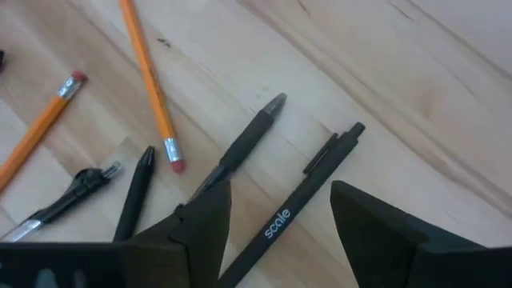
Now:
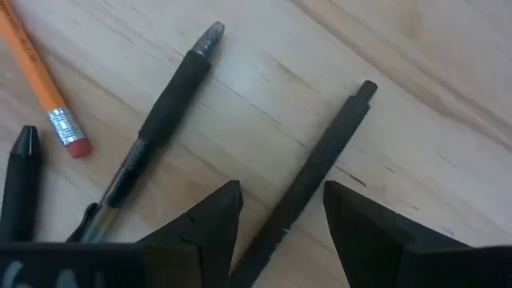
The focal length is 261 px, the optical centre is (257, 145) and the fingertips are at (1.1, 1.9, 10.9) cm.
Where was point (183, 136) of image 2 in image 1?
[248, 167]
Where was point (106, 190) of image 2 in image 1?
[190, 197]
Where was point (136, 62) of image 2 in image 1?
[224, 114]
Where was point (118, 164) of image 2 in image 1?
[202, 181]
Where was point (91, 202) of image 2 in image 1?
[179, 203]
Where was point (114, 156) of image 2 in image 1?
[199, 174]
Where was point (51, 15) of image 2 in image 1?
[176, 78]
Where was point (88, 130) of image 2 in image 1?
[185, 154]
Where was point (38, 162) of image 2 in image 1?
[151, 171]
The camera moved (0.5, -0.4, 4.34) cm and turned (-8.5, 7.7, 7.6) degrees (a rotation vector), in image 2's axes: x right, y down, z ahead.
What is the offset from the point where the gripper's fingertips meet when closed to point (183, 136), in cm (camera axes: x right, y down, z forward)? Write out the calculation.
Match in image 1: (248, 167)
Lens distortion: small
With the camera's turn undone = (248, 167) rotated by (8.5, -7.7, -7.6) degrees = (213, 132)
Parallax in x = 213 - 183 = 30 px
Pixels from centre = 213 - 257 = -44 px
Depth = (focal length * move right - pixels from centre * move ahead) / parallax = (261 * 0.5 - (-44) * 4.34) / 30 = (130.5 - (-190.96)) / 30 = 321.46 / 30 = 10.7 cm
Right of the camera = (x - centre x) * depth / focal length = (183 - 257) * 10.7 / 261 = -3.0 cm
Down from the camera = (y - centre y) * depth / focal length = (136 - 145) * 10.7 / 261 = -0.4 cm
From the fingertips = (right, down, depth) - fingertips = (-3.0, -0.4, 10.7) - (1.1, 1.9, 10.9) = (-4.1, -2.3, -0.2) cm
Between the fingers? no
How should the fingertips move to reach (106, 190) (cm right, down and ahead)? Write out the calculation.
Match in image 1: (190, 197)
Lens distortion: small
With the camera's turn undone = (190, 197) rotated by (8.5, -7.7, -7.6) degrees = (158, 170)
Parallax in x = 158 - 106 = 52 px
Pixels from centre = 158 - 257 = -99 px
Depth = (focal length * move right - pixels from centre * move ahead) / parallax = (261 * 0.5 - (-99) * 4.34) / 52 = (130.5 - (-429.66)) / 52 = 560.16 / 52 = 10.8 cm
Right of the camera = (x - centre x) * depth / focal length = (106 - 257) * 10.8 / 261 = -6.2 cm
Down from the camera = (y - centre y) * depth / focal length = (190 - 145) * 10.8 / 261 = 1.9 cm
From the fingertips = (right, down, depth) - fingertips = (-6.2, 1.9, 10.8) - (1.1, 1.9, 10.9) = (-7.3, 0.0, -0.1) cm
Between the fingers? no
